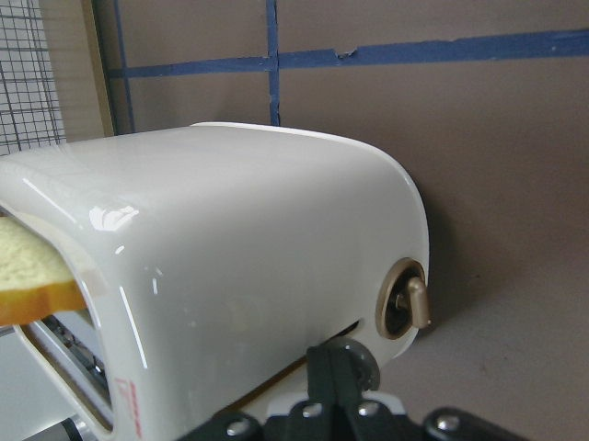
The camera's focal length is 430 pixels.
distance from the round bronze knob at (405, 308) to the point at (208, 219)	4.3 in
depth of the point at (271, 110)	11.8 in
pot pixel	no pot in this image
